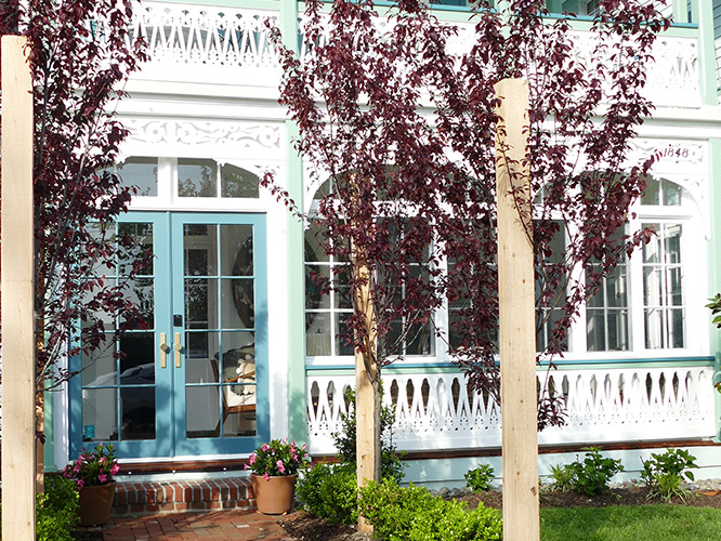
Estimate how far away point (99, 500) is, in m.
7.480
